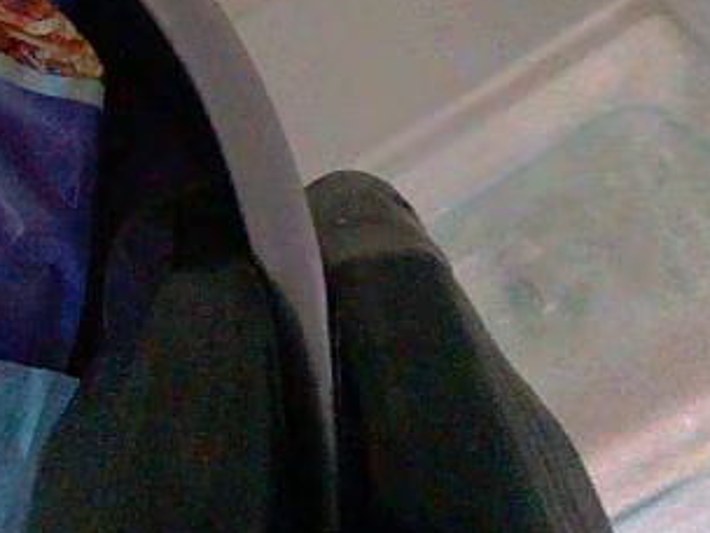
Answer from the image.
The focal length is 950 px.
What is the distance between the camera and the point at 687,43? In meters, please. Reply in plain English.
The camera is separated from the point at 687,43 by 0.343m.
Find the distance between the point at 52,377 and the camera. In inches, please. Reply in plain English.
Measured from the camera, the point at 52,377 is 3.9in away.
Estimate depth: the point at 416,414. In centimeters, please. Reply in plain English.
The range from the camera to the point at 416,414 is 6.5cm.
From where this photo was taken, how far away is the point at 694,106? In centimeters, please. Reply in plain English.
The estimated depth of the point at 694,106 from the camera is 35.2cm.
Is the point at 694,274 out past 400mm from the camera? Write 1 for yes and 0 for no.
0
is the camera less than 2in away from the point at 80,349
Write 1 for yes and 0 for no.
0
